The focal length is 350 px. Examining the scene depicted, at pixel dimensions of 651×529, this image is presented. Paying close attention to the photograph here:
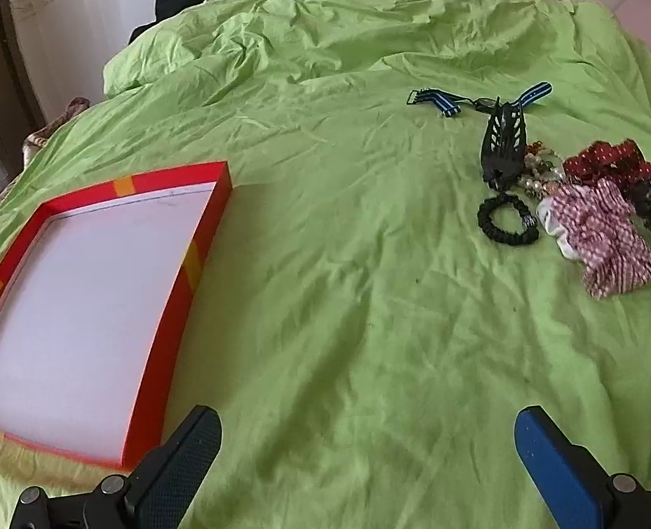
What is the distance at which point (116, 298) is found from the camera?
233mm

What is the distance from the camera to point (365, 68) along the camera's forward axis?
501mm

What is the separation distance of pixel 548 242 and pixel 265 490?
26.0cm

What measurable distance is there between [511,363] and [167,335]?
0.20m

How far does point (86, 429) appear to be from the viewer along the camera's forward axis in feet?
0.53

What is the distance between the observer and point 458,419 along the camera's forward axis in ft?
0.49

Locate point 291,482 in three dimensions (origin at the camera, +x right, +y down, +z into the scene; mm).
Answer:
(-19, 100, 138)

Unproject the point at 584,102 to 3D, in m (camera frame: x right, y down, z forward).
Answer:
(0.375, -0.265, 0.375)

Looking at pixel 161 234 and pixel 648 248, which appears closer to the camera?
pixel 648 248

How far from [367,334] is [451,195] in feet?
0.50

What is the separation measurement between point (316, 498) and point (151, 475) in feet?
0.31

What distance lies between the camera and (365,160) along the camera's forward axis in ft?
1.06

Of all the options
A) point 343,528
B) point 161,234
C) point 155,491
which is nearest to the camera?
point 155,491

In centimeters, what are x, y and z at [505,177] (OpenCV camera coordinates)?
(15.6, -8.2, 27.3)

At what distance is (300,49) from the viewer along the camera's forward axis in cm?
50.2

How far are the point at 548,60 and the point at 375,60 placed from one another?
0.989 feet

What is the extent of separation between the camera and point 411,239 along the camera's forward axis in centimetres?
24.4

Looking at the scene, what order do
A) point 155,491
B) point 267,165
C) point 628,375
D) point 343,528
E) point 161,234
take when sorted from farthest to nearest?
point 267,165
point 161,234
point 628,375
point 343,528
point 155,491

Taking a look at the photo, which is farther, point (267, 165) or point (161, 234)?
point (267, 165)

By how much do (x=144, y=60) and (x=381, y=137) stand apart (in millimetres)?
558

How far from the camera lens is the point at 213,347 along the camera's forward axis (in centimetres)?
19.8

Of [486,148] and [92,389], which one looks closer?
[92,389]

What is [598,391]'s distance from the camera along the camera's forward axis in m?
0.14
